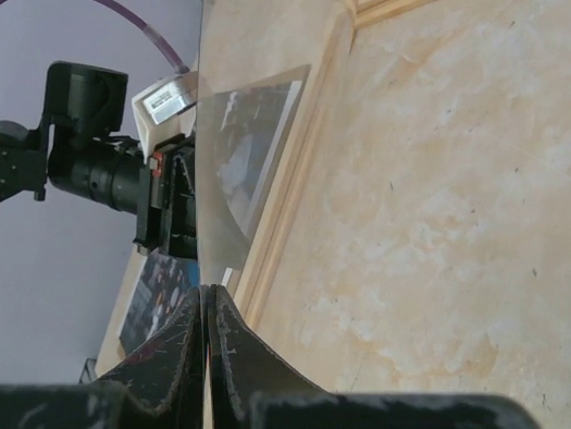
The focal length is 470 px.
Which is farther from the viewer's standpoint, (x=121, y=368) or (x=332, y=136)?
(x=332, y=136)

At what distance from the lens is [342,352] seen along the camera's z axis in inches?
12.18

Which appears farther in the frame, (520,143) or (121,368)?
(520,143)

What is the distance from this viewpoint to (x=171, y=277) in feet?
1.957

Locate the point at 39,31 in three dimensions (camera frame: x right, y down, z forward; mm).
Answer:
(-415, -311, 752)

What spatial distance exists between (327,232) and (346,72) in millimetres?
144

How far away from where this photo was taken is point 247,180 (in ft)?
1.624

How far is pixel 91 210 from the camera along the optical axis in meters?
0.818

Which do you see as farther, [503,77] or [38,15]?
[38,15]

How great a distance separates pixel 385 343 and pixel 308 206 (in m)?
0.145

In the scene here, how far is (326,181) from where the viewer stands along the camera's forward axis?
0.385 m

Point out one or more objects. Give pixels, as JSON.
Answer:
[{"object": "clear pane", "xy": [222, 184]}]

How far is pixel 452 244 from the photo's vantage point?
10.59 inches

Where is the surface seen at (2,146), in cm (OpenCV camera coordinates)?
(-23.8, -5.8, 36.9)

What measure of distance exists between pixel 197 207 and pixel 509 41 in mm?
241

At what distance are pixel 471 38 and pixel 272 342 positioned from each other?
0.253 m

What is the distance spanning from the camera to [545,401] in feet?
0.675

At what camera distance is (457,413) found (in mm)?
34
